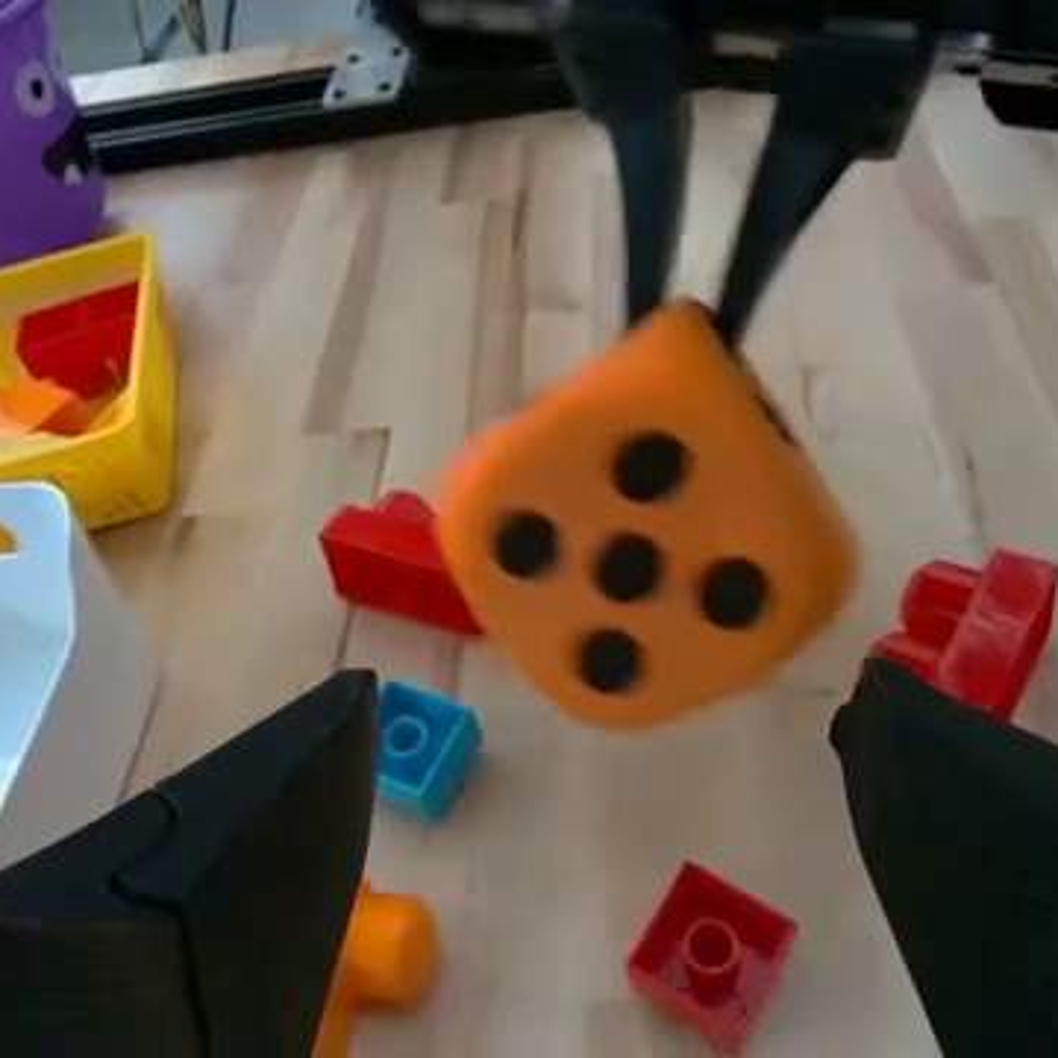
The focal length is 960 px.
The 3D distance between the orange block at (389, 950) and the blue block at (430, 724) comes to 70 mm.
Side to side, the width of the orange die at (645, 530) is about 77 mm.
From the viewpoint of this photo, the orange die at (645, 530) is 199 mm away.
